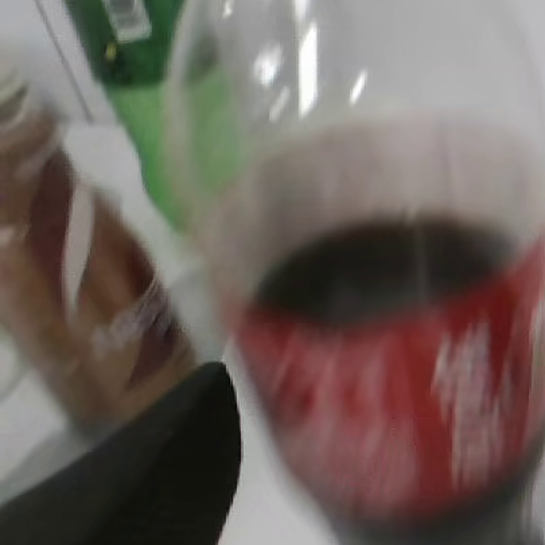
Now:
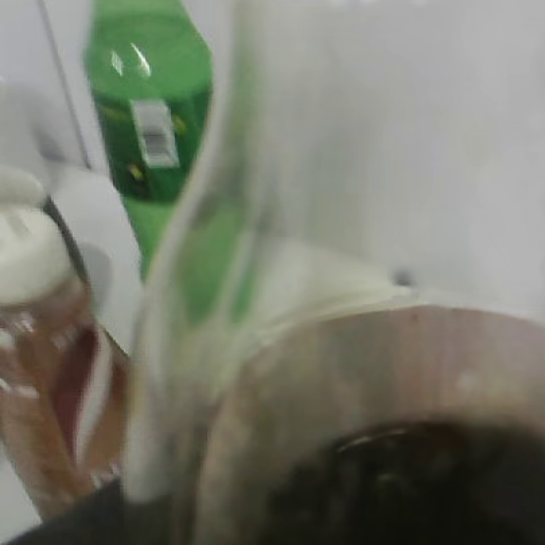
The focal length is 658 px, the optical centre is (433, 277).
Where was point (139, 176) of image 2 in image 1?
[114, 56]
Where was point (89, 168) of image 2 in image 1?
[91, 120]
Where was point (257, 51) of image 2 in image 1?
out of view
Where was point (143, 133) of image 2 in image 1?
[110, 2]
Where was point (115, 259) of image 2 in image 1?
[123, 189]
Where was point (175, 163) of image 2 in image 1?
[150, 32]
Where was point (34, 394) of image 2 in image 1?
[8, 236]
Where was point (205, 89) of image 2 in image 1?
out of view
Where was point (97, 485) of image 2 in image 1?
[100, 340]
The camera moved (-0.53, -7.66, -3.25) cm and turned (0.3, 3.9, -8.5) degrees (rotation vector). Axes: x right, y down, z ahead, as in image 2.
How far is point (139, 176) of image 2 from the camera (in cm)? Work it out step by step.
Match in image 1: (114, 56)
Lens distortion: small
Corrected for the turn = (114, 56) rotated by (-0.3, -3.9, 8.5) degrees = (95, 3)
Parallax in y = 3 - 176 = -173 px
Pixels from centre = 3 - 277 = -274 px
Depth = (focal length * move down - pixels from centre * move ahead) / parallax = (658 * (-7.66) - (-274) * (-3.25)) / (-173) = (-5040.28 - 890.5) / (-173) = -5930.78 / (-173) = 34.3 cm
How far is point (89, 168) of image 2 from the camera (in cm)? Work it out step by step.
Match in image 1: (91, 120)
Lens distortion: small
Corrected for the turn = (91, 120) rotated by (-0.3, -3.9, 8.5) degrees = (61, 64)
Parallax in y = 64 - 168 = -104 px
Pixels from centre = 64 - 277 = -213 px
Depth = (focal length * move down - pixels from centre * move ahead) / parallax = (658 * (-7.66) - (-213) * (-3.25)) / (-104) = (-5040.28 - 692.25) / (-104) = -5732.53 / (-104) = 55.1 cm
